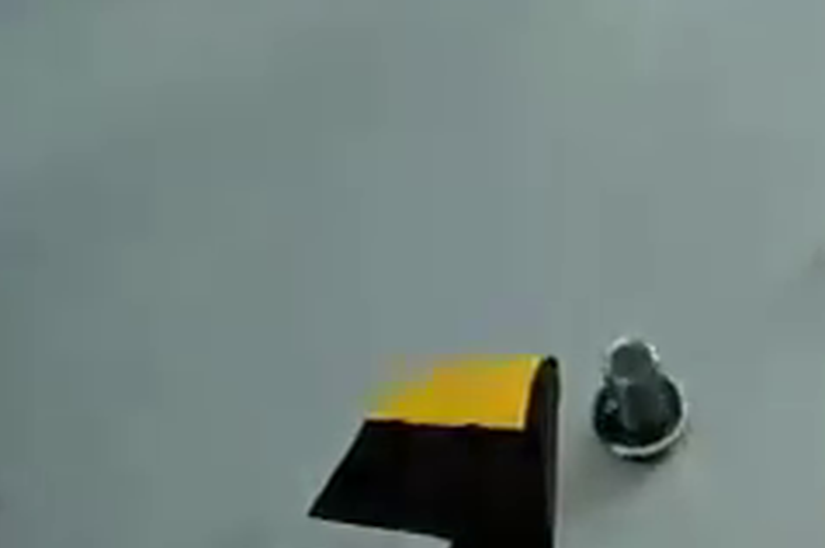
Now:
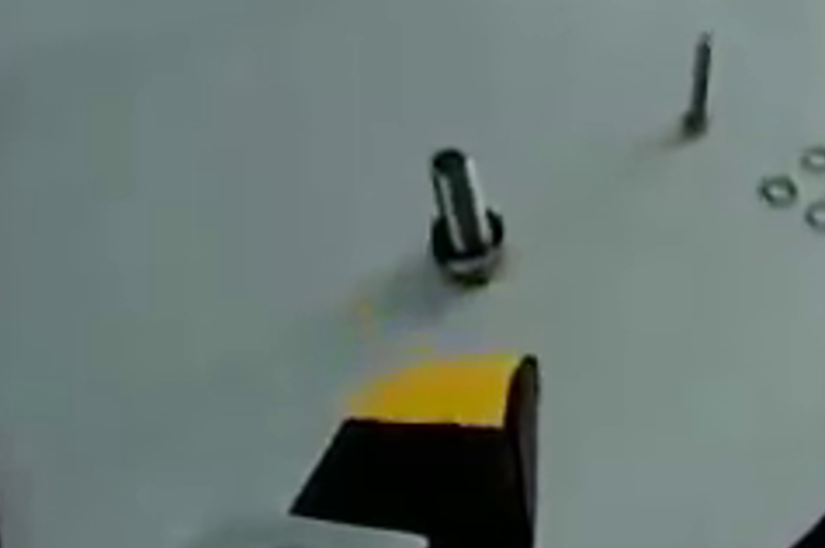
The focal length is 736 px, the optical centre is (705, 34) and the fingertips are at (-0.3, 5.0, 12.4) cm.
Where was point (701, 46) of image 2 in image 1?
out of view
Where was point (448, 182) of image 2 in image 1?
[627, 373]
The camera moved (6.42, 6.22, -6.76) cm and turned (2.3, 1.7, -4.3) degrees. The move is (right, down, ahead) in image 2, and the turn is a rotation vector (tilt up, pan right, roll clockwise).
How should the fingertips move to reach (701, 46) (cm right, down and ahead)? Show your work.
Match in image 1: out of view, so can't triangulate
Depth ≈ 37.3 cm
Right of the camera = (x - centre x) × depth / focal length = (701 - 705) × 37.3 / 736 = -0.2 cm
Down from the camera = (y - centre y) × depth / focal length = (46 - 34) × 37.3 / 736 = 0.6 cm
From the fingertips = (right, down, depth) - fingertips = (-0.2, 0.6, 37.3) - (-0.3, 5.0, 12.4) = (0.1, -4.4, 24.9) cm
If I closed now, would that point be between the fingertips? no
